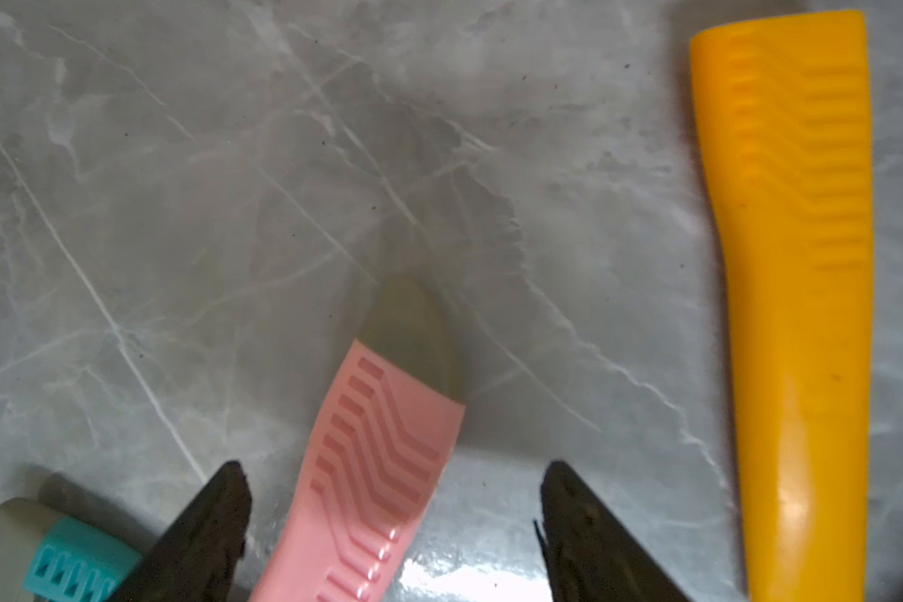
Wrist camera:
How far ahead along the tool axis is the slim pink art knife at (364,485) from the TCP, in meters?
Approximately 0.011 meters.
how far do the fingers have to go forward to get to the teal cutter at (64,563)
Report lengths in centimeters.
1.3 centimeters forward.
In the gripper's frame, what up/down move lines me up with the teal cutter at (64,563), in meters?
Move 0.048 meters down.
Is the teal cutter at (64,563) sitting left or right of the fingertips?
Left, judging by the image.
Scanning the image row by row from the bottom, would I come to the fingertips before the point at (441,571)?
No.
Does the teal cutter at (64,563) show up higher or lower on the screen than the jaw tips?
The teal cutter at (64,563) is lower in the photo.
